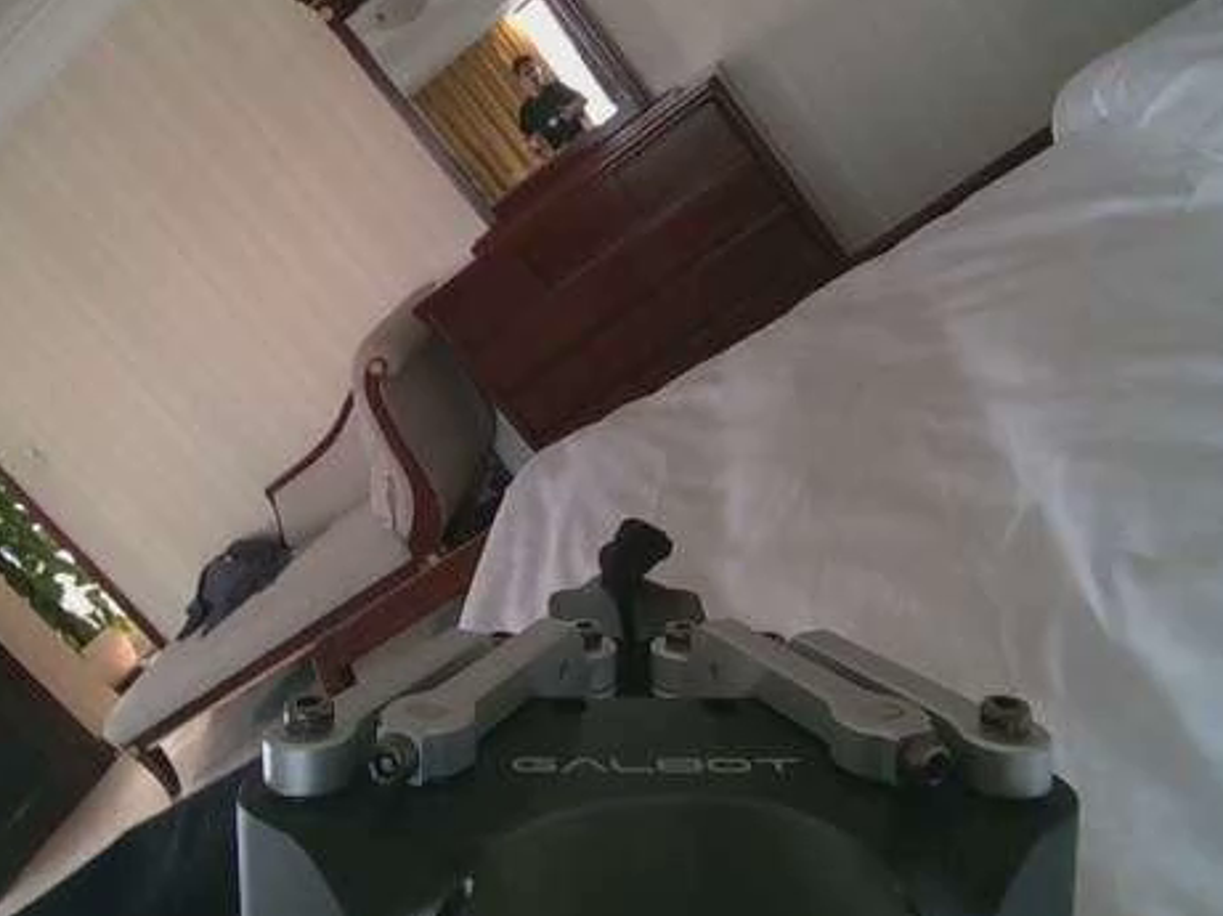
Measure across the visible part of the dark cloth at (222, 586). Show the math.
Real size ≈ 44.8 cm
Endpoints: (186, 615), (278, 543)
Apparent size = √((278 - 186)² + (615 - 543)²) = 117 px
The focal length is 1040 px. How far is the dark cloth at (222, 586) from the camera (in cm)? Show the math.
Depth = focal length · real size / apparent size = 1040 · 44.8 / 117 = 398.2 cm
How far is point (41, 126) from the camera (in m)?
3.768
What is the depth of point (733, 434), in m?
1.273
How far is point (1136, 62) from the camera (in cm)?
124.2
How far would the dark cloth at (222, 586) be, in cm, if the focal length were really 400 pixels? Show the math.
Depth = focal length · real size / apparent size = 400 · 44.8 / 117 = 153.2 cm
